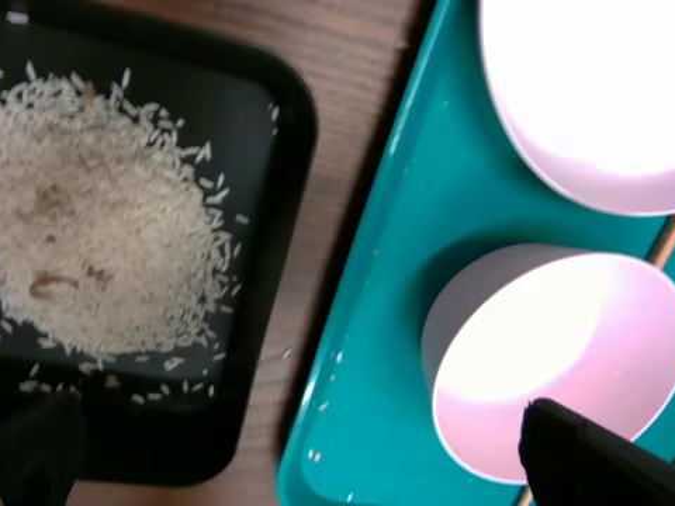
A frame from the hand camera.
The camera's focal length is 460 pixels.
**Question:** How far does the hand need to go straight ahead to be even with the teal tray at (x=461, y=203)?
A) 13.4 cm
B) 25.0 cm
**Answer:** A) 13.4 cm

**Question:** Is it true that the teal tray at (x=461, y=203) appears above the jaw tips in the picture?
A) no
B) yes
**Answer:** B) yes

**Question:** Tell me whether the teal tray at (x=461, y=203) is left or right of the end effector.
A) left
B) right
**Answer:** B) right

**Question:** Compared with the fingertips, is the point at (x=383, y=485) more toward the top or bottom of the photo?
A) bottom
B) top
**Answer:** A) bottom

